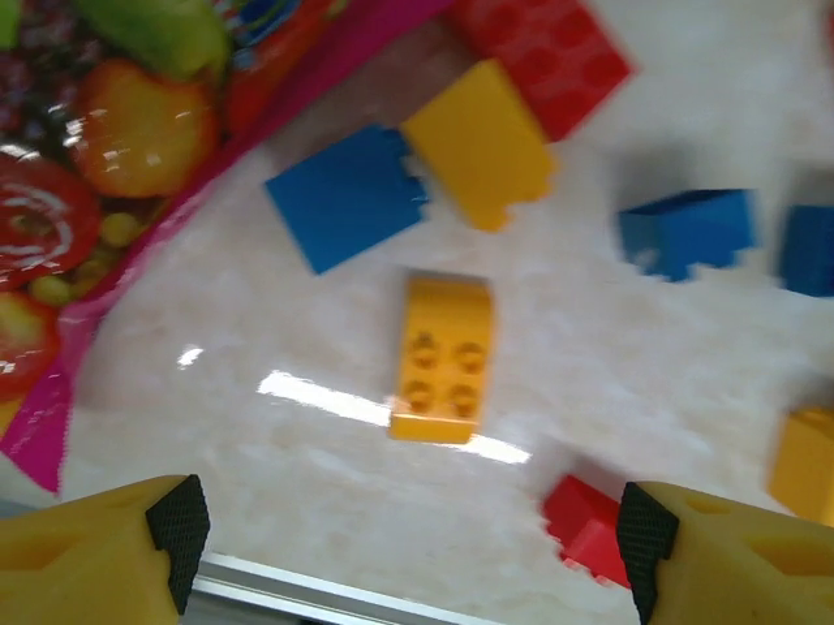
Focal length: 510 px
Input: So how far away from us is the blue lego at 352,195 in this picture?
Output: 15.1 centimeters
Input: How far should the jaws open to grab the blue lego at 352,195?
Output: 3.8 centimeters
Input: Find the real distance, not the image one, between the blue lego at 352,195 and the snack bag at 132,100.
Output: 6.2 centimeters
